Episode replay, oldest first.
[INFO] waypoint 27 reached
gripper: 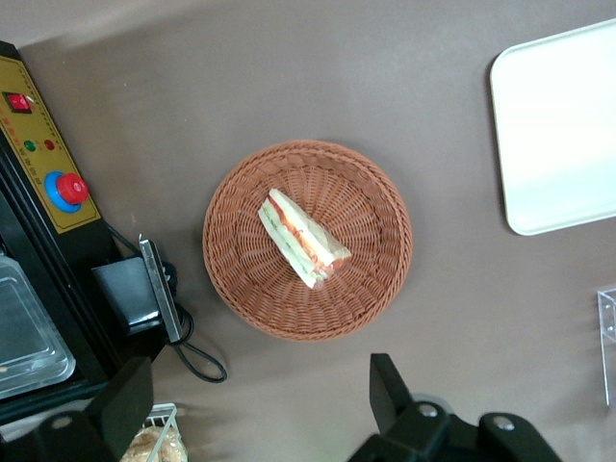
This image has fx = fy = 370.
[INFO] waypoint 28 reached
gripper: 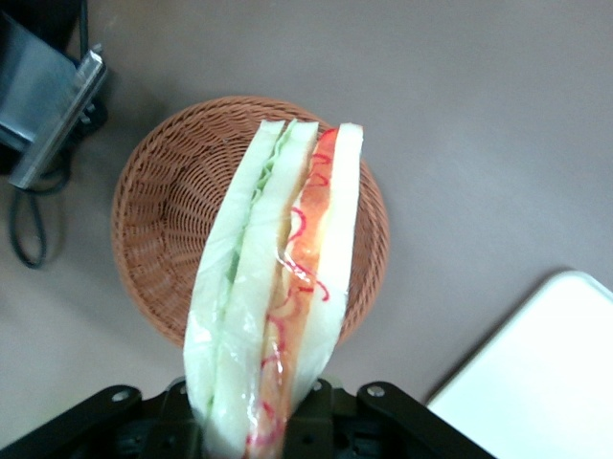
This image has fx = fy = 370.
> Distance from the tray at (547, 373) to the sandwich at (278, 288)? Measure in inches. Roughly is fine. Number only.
18
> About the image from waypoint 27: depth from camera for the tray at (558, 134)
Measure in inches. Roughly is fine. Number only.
21
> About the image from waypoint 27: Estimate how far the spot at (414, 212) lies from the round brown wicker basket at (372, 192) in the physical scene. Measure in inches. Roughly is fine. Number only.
3
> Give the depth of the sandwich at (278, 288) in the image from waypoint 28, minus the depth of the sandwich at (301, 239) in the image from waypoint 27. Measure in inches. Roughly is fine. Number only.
-15
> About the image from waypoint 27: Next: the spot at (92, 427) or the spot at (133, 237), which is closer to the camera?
spot at (92, 427)
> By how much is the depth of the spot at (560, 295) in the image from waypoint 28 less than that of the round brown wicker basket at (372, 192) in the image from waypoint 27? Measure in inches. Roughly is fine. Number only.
4
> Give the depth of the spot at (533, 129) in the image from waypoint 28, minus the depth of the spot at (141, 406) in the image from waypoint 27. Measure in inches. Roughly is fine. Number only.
10
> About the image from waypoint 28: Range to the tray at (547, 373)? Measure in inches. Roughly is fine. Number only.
17
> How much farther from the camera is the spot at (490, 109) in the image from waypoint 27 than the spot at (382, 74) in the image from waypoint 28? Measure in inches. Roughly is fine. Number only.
5
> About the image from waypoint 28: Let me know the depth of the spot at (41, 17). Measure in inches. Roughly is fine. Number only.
15
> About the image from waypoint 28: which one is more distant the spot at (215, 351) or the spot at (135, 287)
spot at (135, 287)
